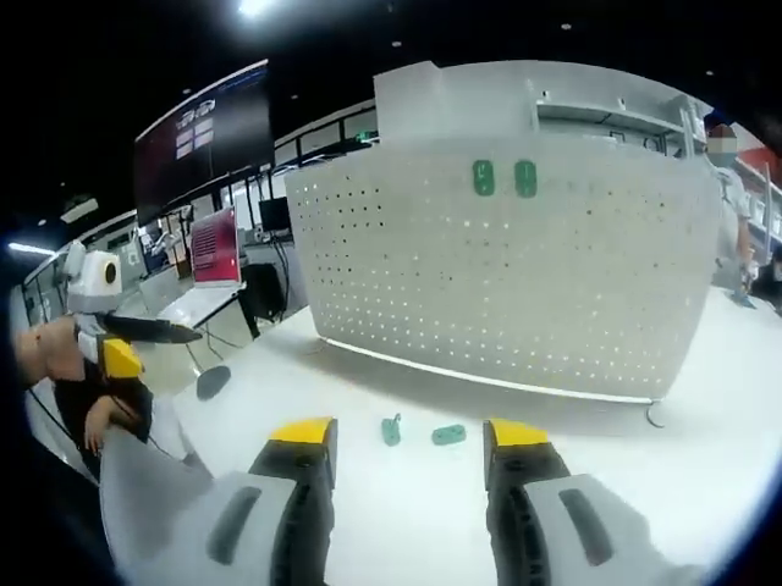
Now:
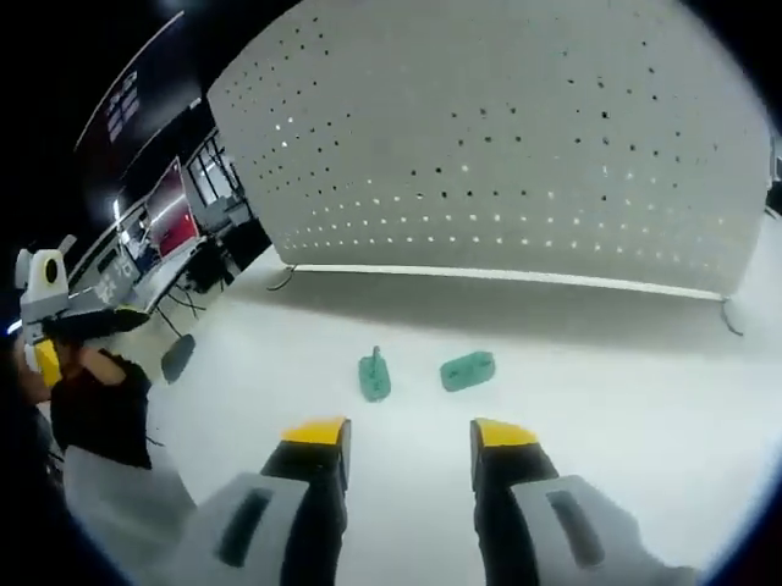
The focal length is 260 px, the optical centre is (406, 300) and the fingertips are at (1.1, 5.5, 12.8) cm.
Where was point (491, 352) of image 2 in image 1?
[466, 425]
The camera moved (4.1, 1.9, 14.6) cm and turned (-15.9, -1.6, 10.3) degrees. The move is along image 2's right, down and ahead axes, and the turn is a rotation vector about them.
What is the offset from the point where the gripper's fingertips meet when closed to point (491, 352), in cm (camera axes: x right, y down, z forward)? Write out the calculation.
Match in image 1: (466, 425)
Lens distortion: too large to triangulate
Estimated depth ≈ 21.2 cm
Right of the camera ≈ 7.3 cm
Down from the camera ≈ 4.5 cm
From the fingertips = (right, down, depth) - fingertips = (7.3, 4.5, 21.2) - (1.1, 5.5, 12.8) = (6.2, -1.0, 8.4) cm
If I closed now, would that point be between the fingertips? no
